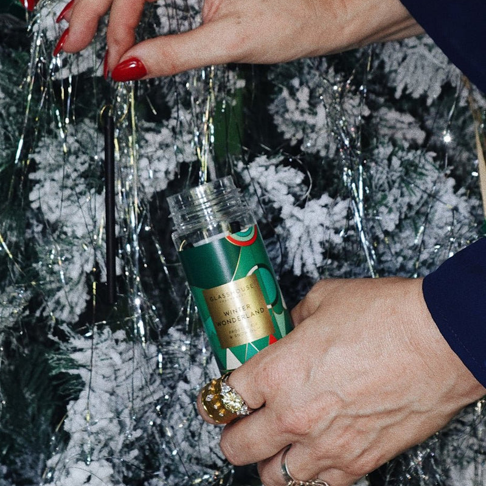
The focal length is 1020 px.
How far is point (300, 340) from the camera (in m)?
0.517
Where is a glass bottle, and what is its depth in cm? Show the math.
Pixel: (227, 271)
Endpoints: (201, 185), (253, 353)
Size in the image = √((253 − 201)² + (353 − 185)²) = 176 px
True size ≈ 9.0 cm
Distance = focal length × true size ÷ size in the image = 1020 × 9.0 ÷ 176 = 52.2 cm
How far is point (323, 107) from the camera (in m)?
0.624
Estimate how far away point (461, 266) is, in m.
0.498
